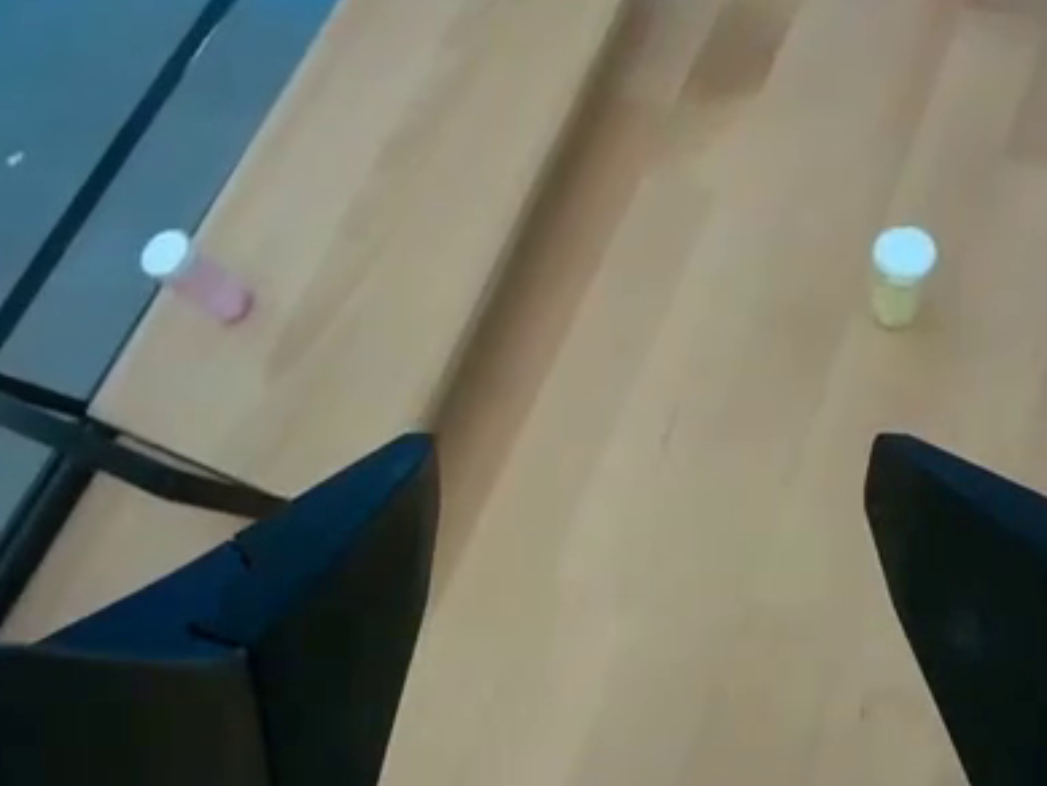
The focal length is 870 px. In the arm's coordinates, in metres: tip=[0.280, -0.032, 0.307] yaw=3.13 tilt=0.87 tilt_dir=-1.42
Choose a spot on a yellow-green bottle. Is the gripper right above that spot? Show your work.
Yellow-green bottle: pixel (903, 270)
Where the gripper would land: (732, 722)
Gap right in the picture ≈ 0.094 m
Gap up in the picture ≈ 0.178 m
Picture right, in the arm's axes = (cos(yaw), sin(yaw)) = (cos(3.13), sin(3.13)) = (-1.000, 0.012)
Picture up, in the arm's axes = (-sin(yaw), cos(yaw)) = (-0.012, -1.000)
Move = gap right × picture right + gap up × picture up = 0.094 × (-1.000, 0.012) + 0.178 × (-0.012, -1.000) = (-0.096, -0.177) m
Target = tip + move = (0.280, -0.032) + (-0.096, -0.177) = (0.184, -0.209) m
Distance to move = √((-0.096)² + (-0.177)²) = 0.201 m
Lined up (within 0.02 m)? 0.201 ≥ 0.02, so no
